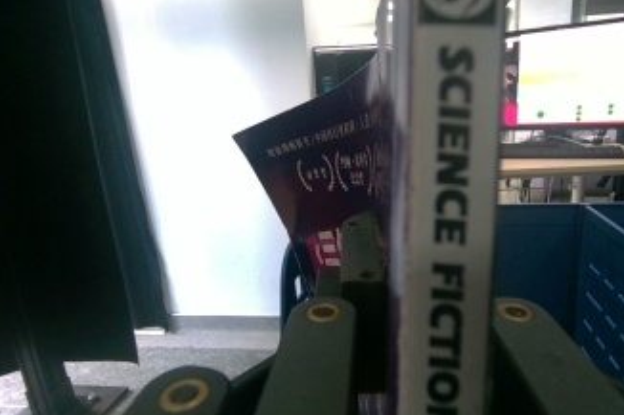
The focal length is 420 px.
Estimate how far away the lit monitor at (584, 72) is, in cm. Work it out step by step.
Actual size ~ 35.1 cm
Edge pixels: (584, 23), (584, 127)
Size in pixels = 127 - 23 = 104 px
Distance from the camera = focal length * actual size / size in pixels = 420 * 35.1 / 104 = 141.8 cm
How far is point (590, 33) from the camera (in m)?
1.417
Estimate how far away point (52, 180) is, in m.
1.217
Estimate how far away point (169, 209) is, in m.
1.779
